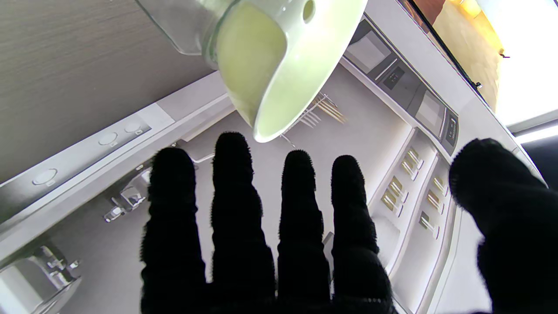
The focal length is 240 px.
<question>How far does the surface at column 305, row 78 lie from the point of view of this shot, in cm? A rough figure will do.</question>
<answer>Approximately 20 centimetres.</answer>
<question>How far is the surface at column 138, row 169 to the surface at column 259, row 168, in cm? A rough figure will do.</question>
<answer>approx 22 centimetres</answer>
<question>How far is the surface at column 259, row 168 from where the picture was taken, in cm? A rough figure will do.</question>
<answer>Close to 49 centimetres.</answer>
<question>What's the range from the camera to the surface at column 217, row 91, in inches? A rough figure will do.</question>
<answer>Estimated at 21 inches.</answer>
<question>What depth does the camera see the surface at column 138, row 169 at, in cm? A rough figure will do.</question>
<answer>About 42 centimetres from the camera.</answer>
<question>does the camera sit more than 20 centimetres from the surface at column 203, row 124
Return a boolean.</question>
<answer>true</answer>
